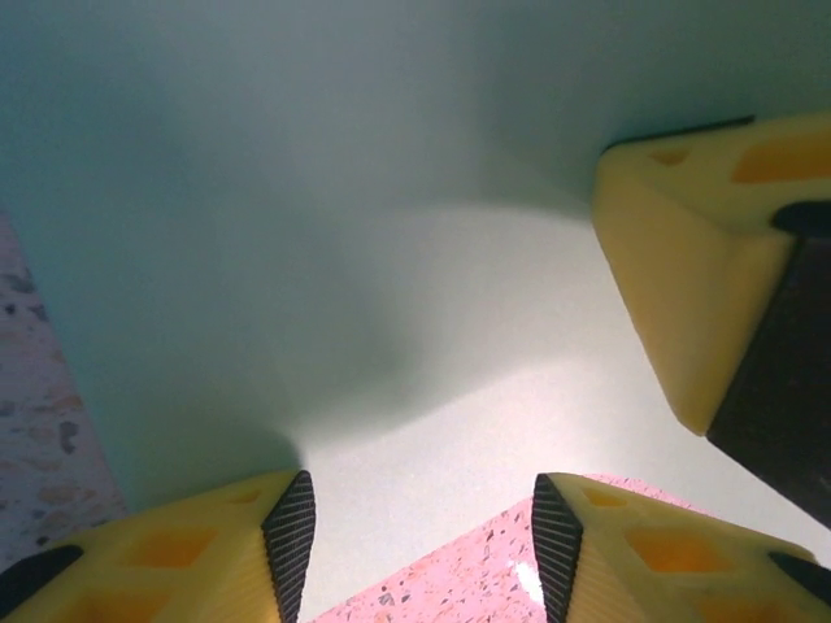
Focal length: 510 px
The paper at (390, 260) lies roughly 4.4 cm from the fingertips.
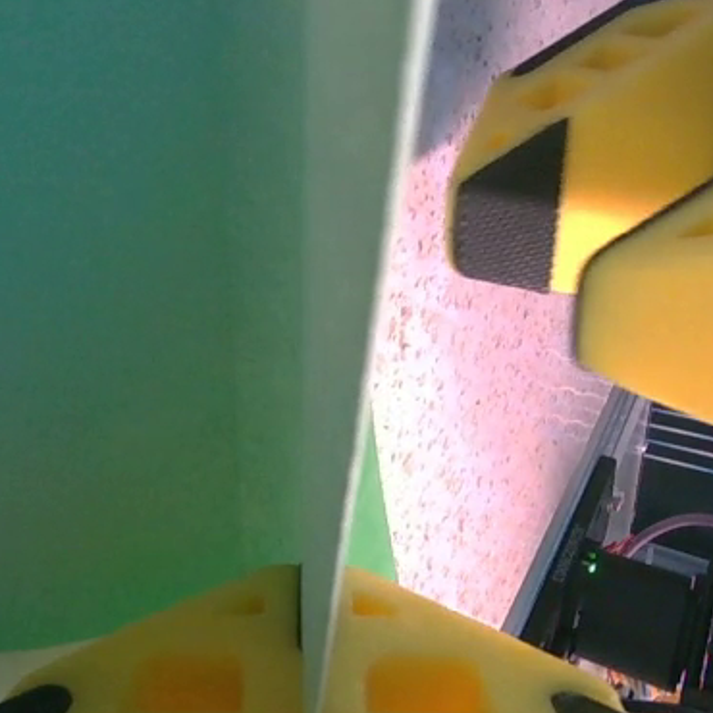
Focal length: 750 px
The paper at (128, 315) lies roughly 4.3 cm from the fingertips.
